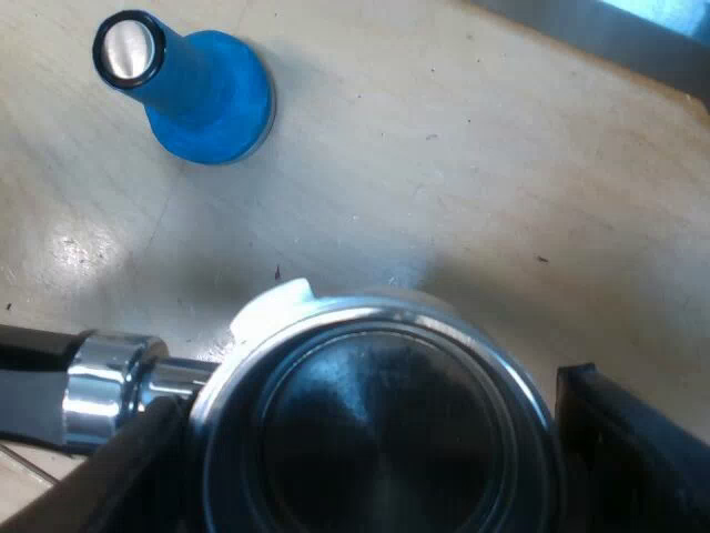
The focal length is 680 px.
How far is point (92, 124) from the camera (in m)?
0.28
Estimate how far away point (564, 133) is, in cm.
25.2
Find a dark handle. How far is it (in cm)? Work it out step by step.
Pixel: (36, 358)
Edges: (35, 443), (44, 331)
Apparent size = √((44 - 35)² + (443 - 331)²) = 112 px
True size ≈ 2.3 cm
Depth = focal length · true size / apparent size = 680 · 2.3 / 112 = 14.0 cm
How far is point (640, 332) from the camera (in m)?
0.25
